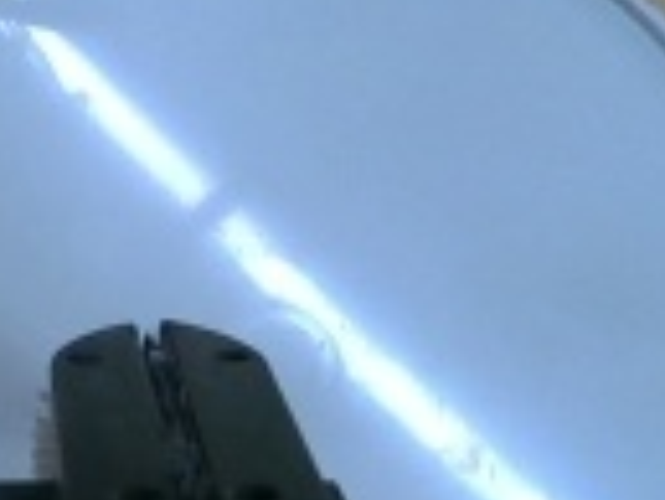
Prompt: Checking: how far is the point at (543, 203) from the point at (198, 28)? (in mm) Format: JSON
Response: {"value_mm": 66}

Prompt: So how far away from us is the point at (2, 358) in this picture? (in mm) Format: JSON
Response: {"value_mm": 185}

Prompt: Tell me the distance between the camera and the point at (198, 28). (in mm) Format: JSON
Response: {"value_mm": 197}

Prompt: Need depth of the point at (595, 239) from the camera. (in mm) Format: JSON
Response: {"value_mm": 206}

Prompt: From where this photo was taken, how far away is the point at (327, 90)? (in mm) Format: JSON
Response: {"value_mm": 201}

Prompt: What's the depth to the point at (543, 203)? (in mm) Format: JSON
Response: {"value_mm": 205}

